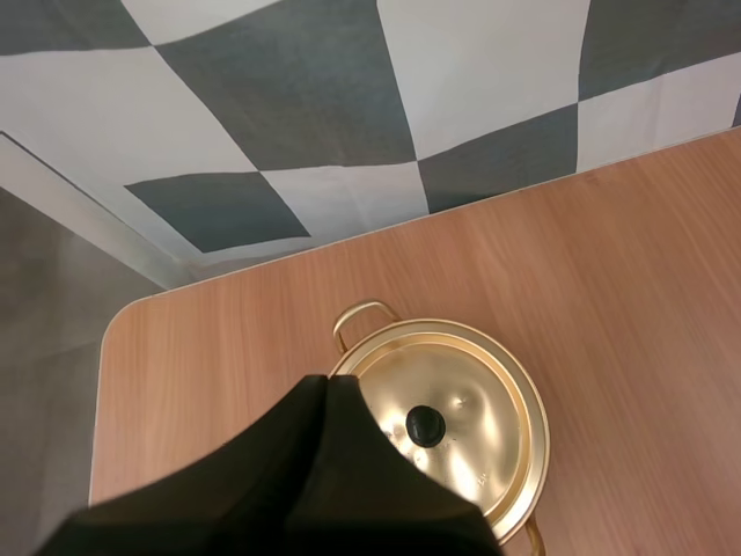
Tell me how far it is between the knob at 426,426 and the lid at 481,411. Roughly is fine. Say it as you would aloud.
two inches
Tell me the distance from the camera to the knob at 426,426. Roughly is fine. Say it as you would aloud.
twelve inches
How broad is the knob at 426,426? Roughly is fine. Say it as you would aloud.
one inch
